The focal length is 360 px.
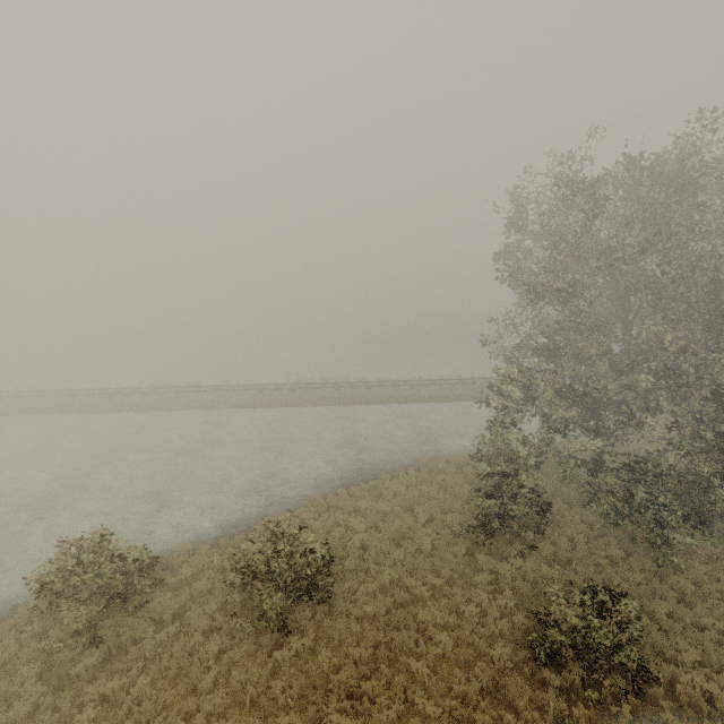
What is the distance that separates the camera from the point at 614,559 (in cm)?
1371

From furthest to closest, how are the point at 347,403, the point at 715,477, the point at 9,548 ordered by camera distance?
the point at 347,403 → the point at 9,548 → the point at 715,477

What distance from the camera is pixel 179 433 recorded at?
85.6ft

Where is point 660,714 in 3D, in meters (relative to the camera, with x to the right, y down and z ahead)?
(6.93, 8.20, 8.42)

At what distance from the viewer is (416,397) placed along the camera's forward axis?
1298 inches

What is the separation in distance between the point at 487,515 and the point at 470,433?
39.4ft

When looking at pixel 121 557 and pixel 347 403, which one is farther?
pixel 347 403

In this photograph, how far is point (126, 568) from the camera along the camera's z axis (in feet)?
36.4

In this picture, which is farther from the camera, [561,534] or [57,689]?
[561,534]

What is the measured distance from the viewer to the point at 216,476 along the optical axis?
20188 mm

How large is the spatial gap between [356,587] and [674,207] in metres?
16.0

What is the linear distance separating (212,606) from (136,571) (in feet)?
8.34

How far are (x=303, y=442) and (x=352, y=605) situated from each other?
532 inches

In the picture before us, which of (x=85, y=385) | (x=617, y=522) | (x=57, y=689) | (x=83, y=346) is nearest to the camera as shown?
(x=57, y=689)

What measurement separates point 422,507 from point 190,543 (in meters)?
9.61

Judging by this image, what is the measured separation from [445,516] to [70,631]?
1322 cm

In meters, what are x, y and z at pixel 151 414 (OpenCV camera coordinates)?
(-17.33, 4.32, 29.73)

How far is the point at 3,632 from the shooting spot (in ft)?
34.5

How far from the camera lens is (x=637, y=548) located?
14047 millimetres

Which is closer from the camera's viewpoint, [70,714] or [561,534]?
[70,714]

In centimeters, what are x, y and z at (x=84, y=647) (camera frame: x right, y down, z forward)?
(-771, 793, 1005)
